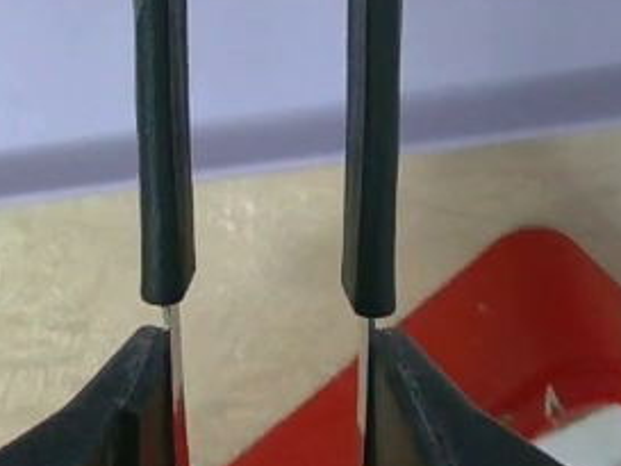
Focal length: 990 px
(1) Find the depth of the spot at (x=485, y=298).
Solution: Its depth is about 221 millimeters.
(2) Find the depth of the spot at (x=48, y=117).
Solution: Its depth is about 217 millimeters.
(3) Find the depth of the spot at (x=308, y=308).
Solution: Its depth is about 243 millimeters.
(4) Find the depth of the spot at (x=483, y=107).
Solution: Its depth is about 214 millimeters.
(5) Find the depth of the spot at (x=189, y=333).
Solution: Its depth is about 247 millimeters.
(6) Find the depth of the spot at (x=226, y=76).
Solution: Its depth is about 213 millimeters.
